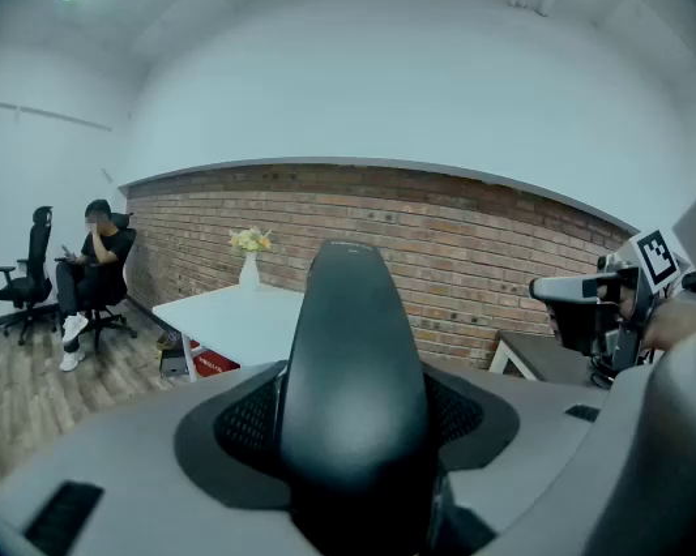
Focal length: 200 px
<question>Need the farther of pixel x=524, y=218 and pixel x=265, y=195 from the camera.</question>
<answer>Pixel x=265, y=195.</answer>
<question>How far back from the lens is pixel x=208, y=293 in mm?</question>
<answer>803 mm.</answer>
<question>Please report the distance between the lens and pixel x=252, y=95. Answer in mm.</question>
<answer>753 mm.</answer>
<question>Is pixel x=293, y=191 farther from the camera than pixel x=378, y=154?</question>
<answer>Yes.</answer>
<question>Is pixel x=436, y=170 less than 1500 mm from the camera?</question>
<answer>Yes.</answer>
<question>Length of the straight line joining pixel x=524, y=218 and pixel x=436, y=170 in mm?</question>
<answer>478 mm.</answer>
